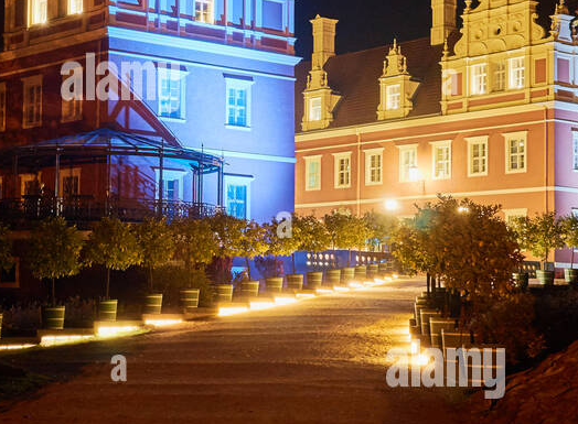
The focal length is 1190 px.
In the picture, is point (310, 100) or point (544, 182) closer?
point (544, 182)

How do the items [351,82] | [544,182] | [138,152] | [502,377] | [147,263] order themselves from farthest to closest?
[351,82]
[544,182]
[138,152]
[147,263]
[502,377]

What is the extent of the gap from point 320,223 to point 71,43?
1157cm

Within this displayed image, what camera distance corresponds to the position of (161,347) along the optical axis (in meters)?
21.8

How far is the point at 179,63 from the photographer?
139 feet

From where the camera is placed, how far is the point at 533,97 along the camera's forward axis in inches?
2219

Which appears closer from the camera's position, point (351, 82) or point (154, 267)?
point (154, 267)

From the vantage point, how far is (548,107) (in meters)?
55.6

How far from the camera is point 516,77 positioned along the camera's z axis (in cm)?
5736

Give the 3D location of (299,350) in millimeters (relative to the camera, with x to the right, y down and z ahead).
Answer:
(157, 2378, 20833)

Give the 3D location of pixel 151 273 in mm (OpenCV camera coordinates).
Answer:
(-3498, 1586, 30335)

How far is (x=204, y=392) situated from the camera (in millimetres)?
15756

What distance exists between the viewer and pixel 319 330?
2444 cm

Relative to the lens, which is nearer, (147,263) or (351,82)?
(147,263)

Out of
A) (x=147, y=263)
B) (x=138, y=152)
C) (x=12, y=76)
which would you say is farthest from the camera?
(x=12, y=76)

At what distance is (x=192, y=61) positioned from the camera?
43.1m

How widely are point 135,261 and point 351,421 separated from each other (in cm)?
1608

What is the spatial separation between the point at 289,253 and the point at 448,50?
2367 cm

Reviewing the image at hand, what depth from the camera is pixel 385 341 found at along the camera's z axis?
22.3m

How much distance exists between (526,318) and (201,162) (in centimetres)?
2250

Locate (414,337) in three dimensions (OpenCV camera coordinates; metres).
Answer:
(2.23, 2.27, 22.36)

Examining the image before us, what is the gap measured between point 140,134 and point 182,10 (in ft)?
19.7

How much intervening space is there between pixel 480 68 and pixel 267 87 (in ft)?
54.8
